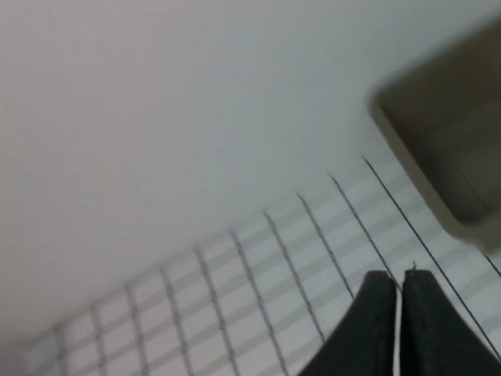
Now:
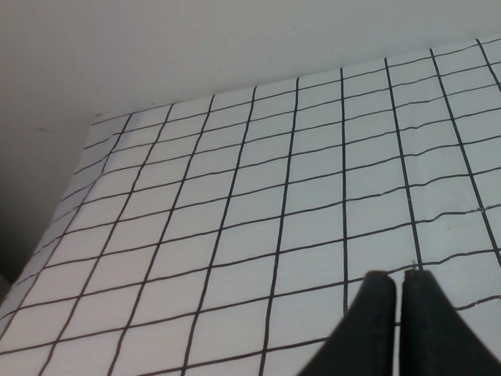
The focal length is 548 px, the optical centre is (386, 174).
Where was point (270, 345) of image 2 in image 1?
out of view
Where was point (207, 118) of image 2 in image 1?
[135, 319]
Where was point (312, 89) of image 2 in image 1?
[217, 263]
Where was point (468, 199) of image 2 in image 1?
hidden
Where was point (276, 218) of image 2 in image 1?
out of view
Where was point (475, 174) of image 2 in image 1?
hidden
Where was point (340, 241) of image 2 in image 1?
out of view
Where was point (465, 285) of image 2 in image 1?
out of view
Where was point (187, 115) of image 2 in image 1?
[115, 321]
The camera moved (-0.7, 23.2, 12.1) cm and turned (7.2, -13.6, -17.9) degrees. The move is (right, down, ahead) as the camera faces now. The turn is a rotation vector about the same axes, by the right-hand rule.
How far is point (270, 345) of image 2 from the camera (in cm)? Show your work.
Match in image 1: out of view, so can't triangulate
Depth by eye ≈ 30.8 cm
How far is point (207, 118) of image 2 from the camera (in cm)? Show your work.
Match in image 1: (135, 319)
Lens distortion: small
With the camera's turn undone = (135, 319) rotated by (-7.2, 13.6, 17.9) degrees = (232, 317)
Disparity in y = 317 - 118 = 199 px
Pixels from centre = 317 - 174 = 143 px
Depth = (focal length × move down - pixels from centre × move ahead) / disparity = (548 × 23.2 - 143 × 12.1) / 199 = (12713.6 - 1730.3) / 199 = 10983.3 / 199 = 55.2 cm
